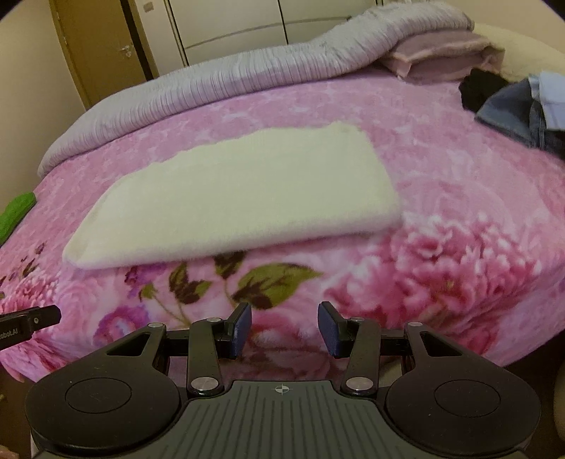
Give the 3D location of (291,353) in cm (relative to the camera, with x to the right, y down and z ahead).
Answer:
(1.2, 9.2, 22.2)

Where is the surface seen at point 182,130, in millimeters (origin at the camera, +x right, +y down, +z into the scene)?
(-274, -340, 667)

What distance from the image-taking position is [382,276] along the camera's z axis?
23.2 centimetres

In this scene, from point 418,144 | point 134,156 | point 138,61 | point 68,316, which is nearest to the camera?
point 68,316

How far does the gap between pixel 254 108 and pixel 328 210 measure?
1.797 ft

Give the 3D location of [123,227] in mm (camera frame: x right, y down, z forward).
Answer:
(-230, -33, 346)

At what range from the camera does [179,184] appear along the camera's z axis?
39.8 cm

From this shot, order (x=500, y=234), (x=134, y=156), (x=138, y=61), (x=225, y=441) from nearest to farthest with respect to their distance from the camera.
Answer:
(x=225, y=441), (x=500, y=234), (x=134, y=156), (x=138, y=61)

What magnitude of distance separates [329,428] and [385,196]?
0.814 ft

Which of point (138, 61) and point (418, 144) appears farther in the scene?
point (138, 61)

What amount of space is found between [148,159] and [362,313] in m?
0.608

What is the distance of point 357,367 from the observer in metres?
0.066

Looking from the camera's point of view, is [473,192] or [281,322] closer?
[281,322]

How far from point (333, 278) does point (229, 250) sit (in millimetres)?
113

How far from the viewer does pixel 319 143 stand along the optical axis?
0.377 m

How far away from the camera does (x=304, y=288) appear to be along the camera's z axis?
0.241m

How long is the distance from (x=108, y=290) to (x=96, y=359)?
0.285 metres

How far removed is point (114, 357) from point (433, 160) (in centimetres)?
43.6

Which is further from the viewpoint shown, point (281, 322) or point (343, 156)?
point (343, 156)

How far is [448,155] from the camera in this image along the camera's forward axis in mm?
345

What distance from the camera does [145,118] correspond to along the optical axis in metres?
0.790

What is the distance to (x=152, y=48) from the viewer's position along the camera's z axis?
1482mm

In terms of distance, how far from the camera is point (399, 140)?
0.403m
